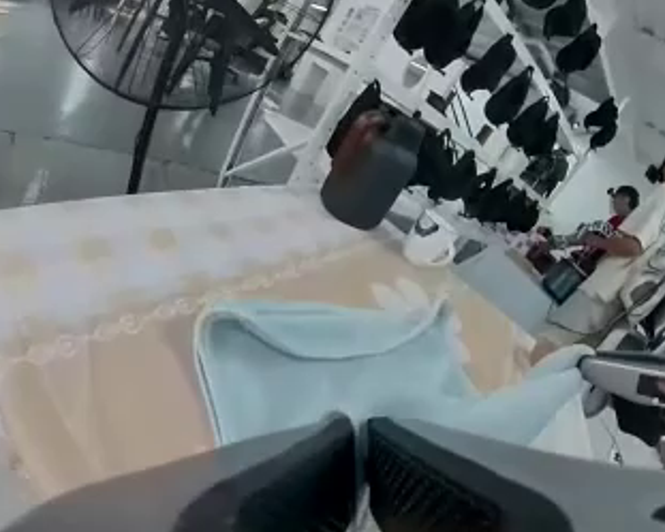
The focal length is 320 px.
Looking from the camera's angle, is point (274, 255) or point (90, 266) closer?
point (90, 266)

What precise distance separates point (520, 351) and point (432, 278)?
222 millimetres

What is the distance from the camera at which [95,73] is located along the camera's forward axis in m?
0.70

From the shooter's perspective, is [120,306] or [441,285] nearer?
[120,306]

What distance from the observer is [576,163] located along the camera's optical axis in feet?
6.18

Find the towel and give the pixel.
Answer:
[308,360]

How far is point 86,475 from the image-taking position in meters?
0.14

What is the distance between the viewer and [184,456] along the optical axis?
181 millimetres

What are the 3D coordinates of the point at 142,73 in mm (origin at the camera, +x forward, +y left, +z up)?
(770, 548, 541)

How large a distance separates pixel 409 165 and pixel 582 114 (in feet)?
6.85

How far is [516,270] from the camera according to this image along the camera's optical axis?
1.60m

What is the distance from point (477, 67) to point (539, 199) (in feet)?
4.40

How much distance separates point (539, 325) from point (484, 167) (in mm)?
858

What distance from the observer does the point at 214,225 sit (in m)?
0.39

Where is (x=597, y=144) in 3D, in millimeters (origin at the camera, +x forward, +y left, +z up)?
(1734, -1815, 841)

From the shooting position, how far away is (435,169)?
1.16 m

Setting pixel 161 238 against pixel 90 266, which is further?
pixel 161 238

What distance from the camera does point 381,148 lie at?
514 mm
